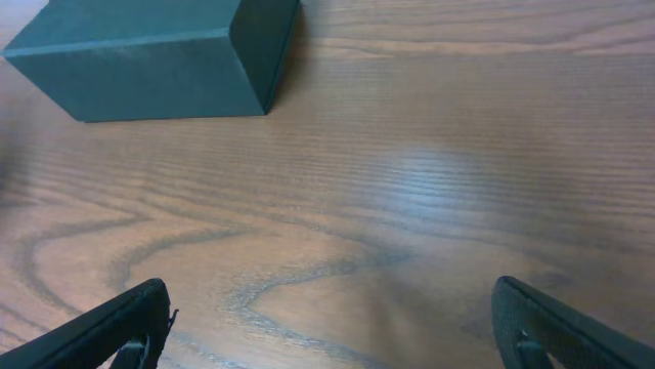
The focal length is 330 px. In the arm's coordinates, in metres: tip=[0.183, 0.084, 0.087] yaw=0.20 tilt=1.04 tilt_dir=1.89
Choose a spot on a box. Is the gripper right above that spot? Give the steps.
Box: at (130, 59)
Going straight down, the gripper lands at: (362, 352)
Error right in the picture ≈ -0.153 m
Error up in the picture ≈ 0.187 m
Picture right, in the arm's axes = (cos(yaw), sin(yaw)) = (cos(0.20), sin(0.20)) = (0.980, 0.199)
Picture up, in the arm's axes = (-sin(yaw), cos(yaw)) = (-0.199, 0.980)
Move = error right × picture right + error up × picture up = -0.153 × (0.980, 0.199) + 0.187 × (-0.199, 0.980) = (-0.187, 0.153) m
New position = tip + move = (0.183, 0.084) + (-0.187, 0.153) = (-0.004, 0.237) m
Distance to move = √((-0.187)² + 0.153²) = 0.242 m
Lined up (within 0.02 m)? 0.242 ≥ 0.02, so no
